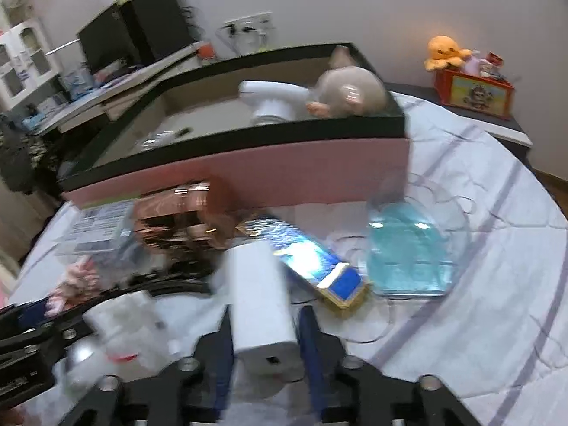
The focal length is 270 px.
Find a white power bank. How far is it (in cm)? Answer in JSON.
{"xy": [264, 332], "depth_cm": 8.6}
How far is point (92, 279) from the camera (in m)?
0.131
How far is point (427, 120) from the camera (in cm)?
20.1
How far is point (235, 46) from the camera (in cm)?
105.8
